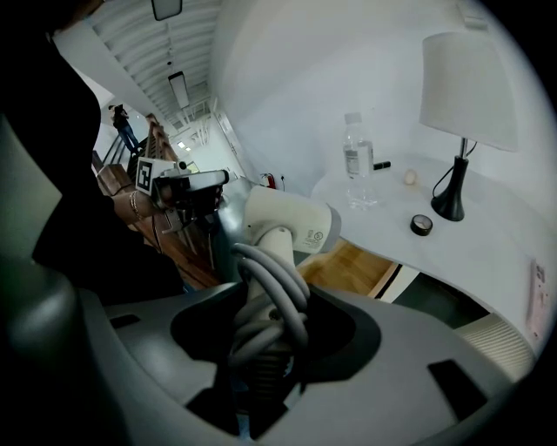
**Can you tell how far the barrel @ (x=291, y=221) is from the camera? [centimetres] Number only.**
14.5

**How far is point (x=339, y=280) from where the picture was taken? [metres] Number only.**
0.426

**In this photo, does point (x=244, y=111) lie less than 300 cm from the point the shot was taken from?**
yes

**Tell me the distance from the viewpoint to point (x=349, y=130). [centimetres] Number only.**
21.9

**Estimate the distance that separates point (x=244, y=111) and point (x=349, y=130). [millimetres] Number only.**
2169

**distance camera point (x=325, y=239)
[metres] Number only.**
0.153

